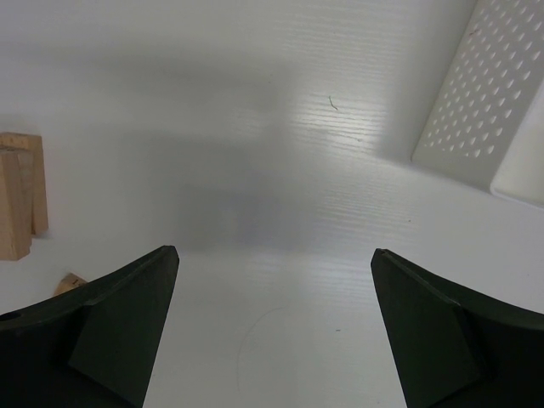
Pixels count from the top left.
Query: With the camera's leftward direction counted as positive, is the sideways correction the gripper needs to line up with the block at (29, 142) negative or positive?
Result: Positive
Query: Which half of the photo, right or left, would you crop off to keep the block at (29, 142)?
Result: Right
